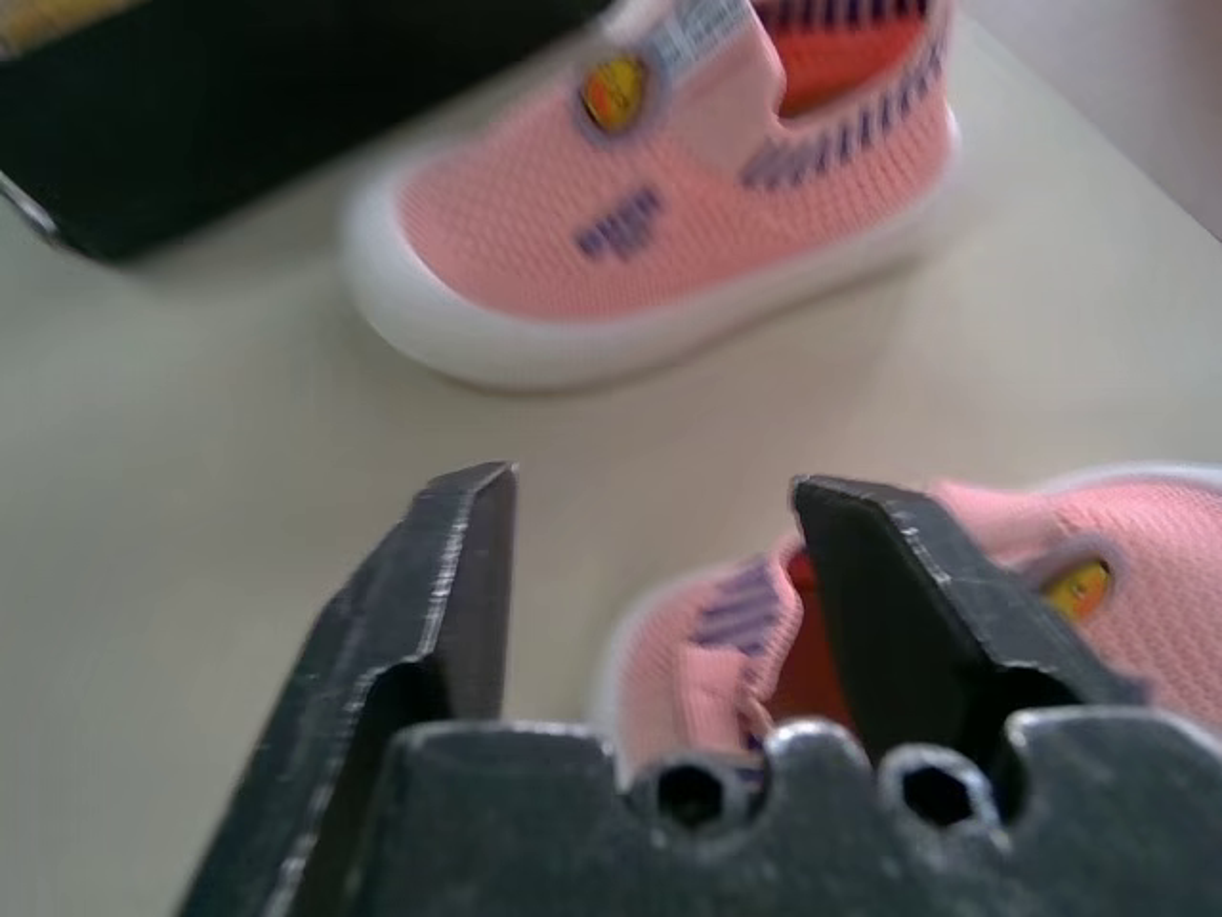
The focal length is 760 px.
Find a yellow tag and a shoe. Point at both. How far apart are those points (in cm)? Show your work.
Yellow tag: at (613, 90), depth ≈ 17.6 cm
Shoe: at (739, 161), depth ≈ 18.6 cm
Offset across the image ≈ 3.4 cm
Depth offset = 18.6 - 17.6 = 1.0 cm
Straight-line distance = √(offset across the image² + depth offset²) = √(3.4² + 1.0²) = 3.5 cm
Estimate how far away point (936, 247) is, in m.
0.22
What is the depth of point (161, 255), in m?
0.24
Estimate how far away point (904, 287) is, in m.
0.22
